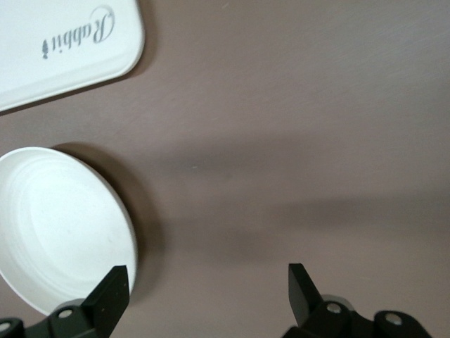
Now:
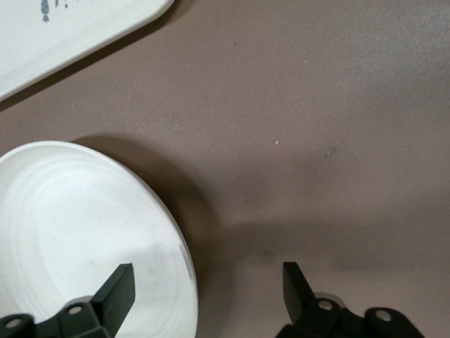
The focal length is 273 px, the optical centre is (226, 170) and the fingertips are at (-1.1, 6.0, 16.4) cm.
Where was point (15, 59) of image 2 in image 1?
[20, 81]
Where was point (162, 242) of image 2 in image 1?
[118, 222]
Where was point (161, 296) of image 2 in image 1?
[115, 258]
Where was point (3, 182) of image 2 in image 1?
[3, 172]
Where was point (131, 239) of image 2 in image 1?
[97, 218]
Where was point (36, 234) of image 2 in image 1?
[29, 206]
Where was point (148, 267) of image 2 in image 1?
[108, 237]
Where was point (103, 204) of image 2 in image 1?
[79, 191]
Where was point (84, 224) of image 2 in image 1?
[65, 203]
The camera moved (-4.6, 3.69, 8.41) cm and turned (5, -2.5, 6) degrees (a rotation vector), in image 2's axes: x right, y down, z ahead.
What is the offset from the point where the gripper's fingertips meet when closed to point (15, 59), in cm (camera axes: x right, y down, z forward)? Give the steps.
Match in image 1: (20, 81)
Lens distortion: small
Without the rotation = (20, 81) rotated by (-5, 2.5, -6) degrees = (36, 129)
Shift in y = 129 - 59 = 70 px
Pixels from centre = 129 - 170 = -41 px
Depth = (focal length · move down - pixels from centre · move ahead) / shift = (273 · 3.69 - (-41) · 8.41) / 70 = (1007.37 - (-344.81)) / 70 = 1352.18 / 70 = 19.3 cm
Right of the camera ≈ -15.1 cm
Down from the camera ≈ -7.9 cm
Offset = (right, down, depth) - fingertips = (-15.1, -7.9, 19.3) - (-1.1, 6.0, 16.4) = (-14.0, -13.9, 2.9) cm
Between the fingers? no
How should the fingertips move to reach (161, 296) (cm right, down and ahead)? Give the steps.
Match in image 1: (115, 258)
Lens distortion: small
Without the rotation = (115, 258) rotated by (-5, 2.5, -6) degrees = (136, 294)
Shift in x = 136 - 161 = -25 px
Pixels from centre = 136 - 226 = -90 px
Depth = (focal length · move right - pixels from centre · move ahead) / shift = (273 · (-4.6) - (-90) · 8.41) / (-25) = (-1255.8 - (-756.9)) / (-25) = -498.9 / (-25) = 20.0 cm
Right of the camera ≈ -4.9 cm
Down from the camera ≈ 9.4 cm
Offset = (right, down, depth) - fingertips = (-4.9, 9.4, 20.0) - (-1.1, 6.0, 16.4) = (-3.8, 3.4, 3.6) cm
Between the fingers? no
